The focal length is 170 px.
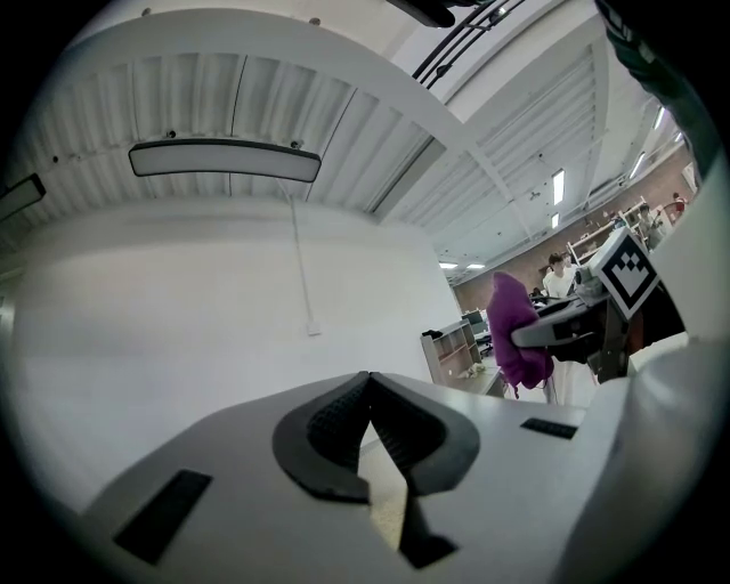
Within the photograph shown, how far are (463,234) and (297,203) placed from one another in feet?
10.42

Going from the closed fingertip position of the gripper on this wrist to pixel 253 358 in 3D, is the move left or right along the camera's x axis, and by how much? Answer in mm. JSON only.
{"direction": "left", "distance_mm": 674}

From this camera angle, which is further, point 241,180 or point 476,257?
point 476,257

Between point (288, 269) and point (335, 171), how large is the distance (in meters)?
0.97

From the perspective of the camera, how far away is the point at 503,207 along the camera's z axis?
97.88 inches

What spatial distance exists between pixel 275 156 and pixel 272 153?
0.094 feet

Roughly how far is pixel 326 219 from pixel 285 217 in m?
0.39

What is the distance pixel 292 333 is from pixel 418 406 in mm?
1128

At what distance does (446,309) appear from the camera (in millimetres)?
2058

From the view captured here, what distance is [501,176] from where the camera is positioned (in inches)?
65.91

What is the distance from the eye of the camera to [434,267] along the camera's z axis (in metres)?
2.27

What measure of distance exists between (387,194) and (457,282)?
4.96 metres

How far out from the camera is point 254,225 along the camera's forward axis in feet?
3.88

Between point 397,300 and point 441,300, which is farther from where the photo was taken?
point 441,300

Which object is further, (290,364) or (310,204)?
(310,204)

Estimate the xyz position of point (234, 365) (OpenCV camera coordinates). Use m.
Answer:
(-0.758, 0.432, 0.801)

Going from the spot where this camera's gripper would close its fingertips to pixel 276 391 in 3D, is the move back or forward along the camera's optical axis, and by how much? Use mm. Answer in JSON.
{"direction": "forward", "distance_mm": 754}

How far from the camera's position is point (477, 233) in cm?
326.4

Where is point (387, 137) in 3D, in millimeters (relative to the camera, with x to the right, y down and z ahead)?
(169, -1261, 1138)

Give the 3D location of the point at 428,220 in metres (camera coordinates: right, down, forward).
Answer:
(0.951, -1.079, 2.471)

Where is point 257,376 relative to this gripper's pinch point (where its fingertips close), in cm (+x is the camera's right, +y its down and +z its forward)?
(-64.3, 45.1, 73.3)

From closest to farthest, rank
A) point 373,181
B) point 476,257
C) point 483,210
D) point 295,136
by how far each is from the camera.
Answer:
point 295,136 < point 373,181 < point 483,210 < point 476,257

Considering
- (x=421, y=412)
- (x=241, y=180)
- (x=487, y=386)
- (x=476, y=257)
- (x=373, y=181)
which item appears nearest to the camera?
(x=421, y=412)

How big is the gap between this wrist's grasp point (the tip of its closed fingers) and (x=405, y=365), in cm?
145.7

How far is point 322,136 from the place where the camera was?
1008 millimetres

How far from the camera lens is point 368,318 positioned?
1.40 meters

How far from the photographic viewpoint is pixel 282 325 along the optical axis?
1.04 m
